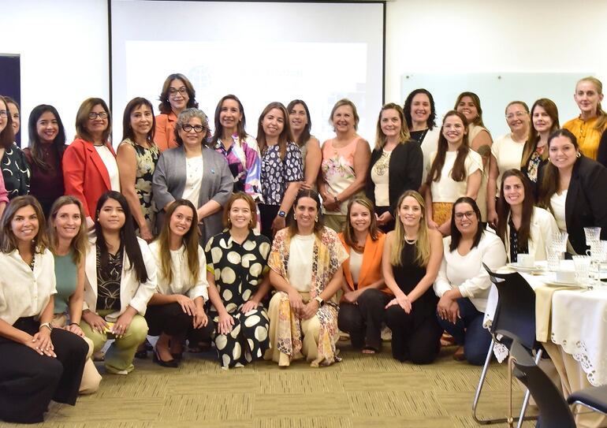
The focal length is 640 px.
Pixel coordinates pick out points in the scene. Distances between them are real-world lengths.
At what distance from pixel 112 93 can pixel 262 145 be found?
236 centimetres

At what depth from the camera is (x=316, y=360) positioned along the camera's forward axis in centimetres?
390

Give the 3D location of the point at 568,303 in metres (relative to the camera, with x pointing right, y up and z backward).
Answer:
(1.11, -0.38, -2.69)

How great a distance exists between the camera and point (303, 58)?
6.32 meters

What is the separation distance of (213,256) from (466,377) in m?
1.72

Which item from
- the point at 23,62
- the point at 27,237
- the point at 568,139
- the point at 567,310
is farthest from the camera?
the point at 23,62

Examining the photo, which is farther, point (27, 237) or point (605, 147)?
point (605, 147)

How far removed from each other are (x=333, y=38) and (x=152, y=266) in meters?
3.44

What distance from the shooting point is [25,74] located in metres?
6.18

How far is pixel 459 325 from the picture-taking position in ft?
13.1

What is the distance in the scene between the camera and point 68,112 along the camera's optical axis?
20.3 feet

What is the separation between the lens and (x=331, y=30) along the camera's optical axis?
20.6 ft

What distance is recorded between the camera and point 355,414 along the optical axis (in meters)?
3.11

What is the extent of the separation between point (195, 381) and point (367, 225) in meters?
1.54

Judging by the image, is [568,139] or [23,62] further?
[23,62]

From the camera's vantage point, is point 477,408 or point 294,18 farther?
point 294,18

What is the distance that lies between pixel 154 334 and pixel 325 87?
338 cm

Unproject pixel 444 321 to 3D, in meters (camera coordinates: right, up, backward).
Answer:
(0.89, -0.68, -4.03)

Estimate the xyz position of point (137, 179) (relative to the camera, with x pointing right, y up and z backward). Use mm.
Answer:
(-1090, 228, -4211)

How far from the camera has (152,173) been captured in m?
4.22

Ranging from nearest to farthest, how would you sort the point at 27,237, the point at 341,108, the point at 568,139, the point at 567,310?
the point at 567,310
the point at 27,237
the point at 568,139
the point at 341,108

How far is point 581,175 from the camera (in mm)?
3896

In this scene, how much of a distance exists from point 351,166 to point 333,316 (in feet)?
3.72
